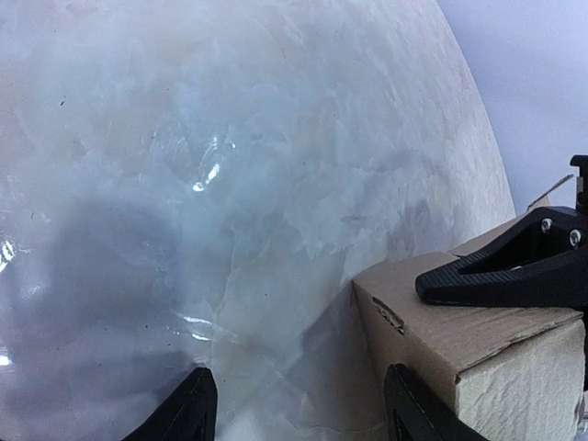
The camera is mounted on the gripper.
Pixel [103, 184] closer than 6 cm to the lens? no
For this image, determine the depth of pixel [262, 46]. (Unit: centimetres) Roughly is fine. 13 cm
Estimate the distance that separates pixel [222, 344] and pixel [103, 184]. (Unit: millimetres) 65 mm
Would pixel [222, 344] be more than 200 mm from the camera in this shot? no
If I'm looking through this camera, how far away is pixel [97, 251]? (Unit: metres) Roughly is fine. 0.08 m
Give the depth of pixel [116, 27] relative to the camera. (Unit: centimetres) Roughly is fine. 9 cm
